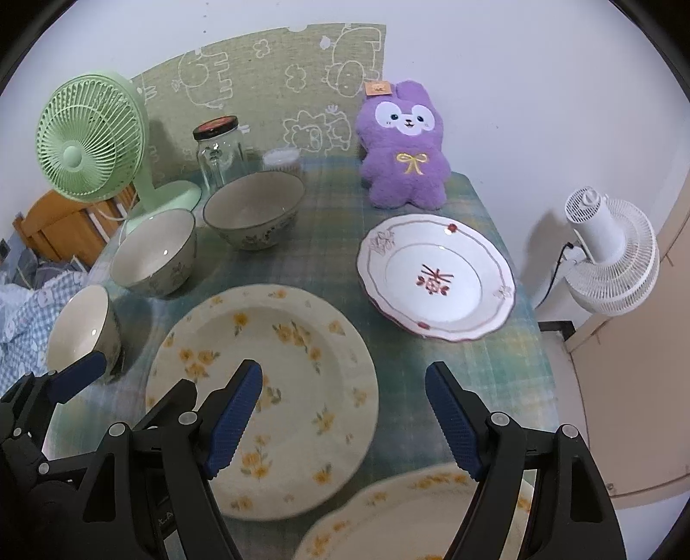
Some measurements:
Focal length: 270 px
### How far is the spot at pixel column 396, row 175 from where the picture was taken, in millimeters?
334 millimeters

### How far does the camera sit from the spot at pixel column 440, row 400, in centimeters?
9.5 centimeters

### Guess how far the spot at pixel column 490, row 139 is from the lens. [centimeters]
39.4 centimeters

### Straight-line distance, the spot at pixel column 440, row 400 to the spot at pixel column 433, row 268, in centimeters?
22.4 centimeters

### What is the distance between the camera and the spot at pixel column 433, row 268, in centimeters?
29.6 centimeters

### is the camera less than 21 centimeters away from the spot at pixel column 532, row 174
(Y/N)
N

